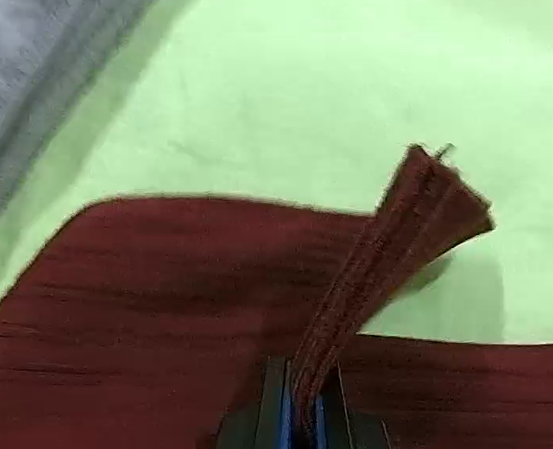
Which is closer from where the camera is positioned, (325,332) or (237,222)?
(325,332)

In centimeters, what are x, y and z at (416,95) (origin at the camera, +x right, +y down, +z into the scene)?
(6.2, -5.9, 21.0)

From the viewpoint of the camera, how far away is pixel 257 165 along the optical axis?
19.1cm

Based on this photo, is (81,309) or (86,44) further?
(86,44)

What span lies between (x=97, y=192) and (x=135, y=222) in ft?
0.199

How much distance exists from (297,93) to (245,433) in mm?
154

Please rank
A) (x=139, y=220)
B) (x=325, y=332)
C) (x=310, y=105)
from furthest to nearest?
(x=310, y=105)
(x=139, y=220)
(x=325, y=332)

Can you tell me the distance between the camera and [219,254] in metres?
0.129

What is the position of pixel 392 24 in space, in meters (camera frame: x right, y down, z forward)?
(0.057, -0.102, 0.229)

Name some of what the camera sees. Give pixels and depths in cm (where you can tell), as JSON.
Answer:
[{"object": "green sheet", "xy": [312, 49], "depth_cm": 21.8}, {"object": "dark red garment", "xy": [391, 255]}]

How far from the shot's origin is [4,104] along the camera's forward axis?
0.170 metres

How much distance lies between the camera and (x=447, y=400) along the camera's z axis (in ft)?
0.400

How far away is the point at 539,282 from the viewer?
0.569 feet

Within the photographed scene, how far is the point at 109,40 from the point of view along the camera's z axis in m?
0.215

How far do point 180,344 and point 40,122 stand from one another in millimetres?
132

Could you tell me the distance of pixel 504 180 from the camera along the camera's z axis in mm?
194

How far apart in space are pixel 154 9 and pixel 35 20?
6.9 cm

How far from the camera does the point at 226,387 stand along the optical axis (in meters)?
0.114
